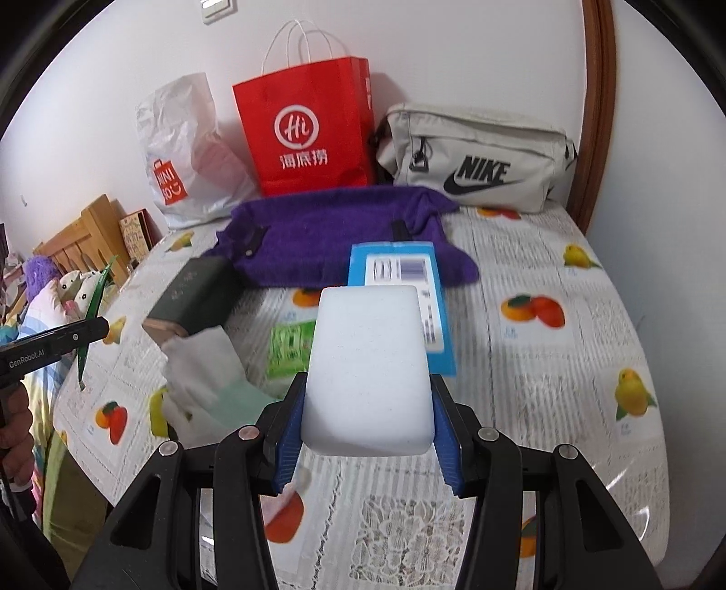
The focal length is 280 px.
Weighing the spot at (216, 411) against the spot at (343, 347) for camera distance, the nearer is the spot at (343, 347).
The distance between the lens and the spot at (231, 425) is 0.208 m.
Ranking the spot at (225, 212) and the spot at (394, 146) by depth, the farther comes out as the spot at (225, 212).
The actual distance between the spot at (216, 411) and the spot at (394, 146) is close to 0.477 m.
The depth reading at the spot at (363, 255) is 0.284 m.
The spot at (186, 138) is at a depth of 0.358 m.
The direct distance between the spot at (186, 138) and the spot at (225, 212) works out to 0.185 m.
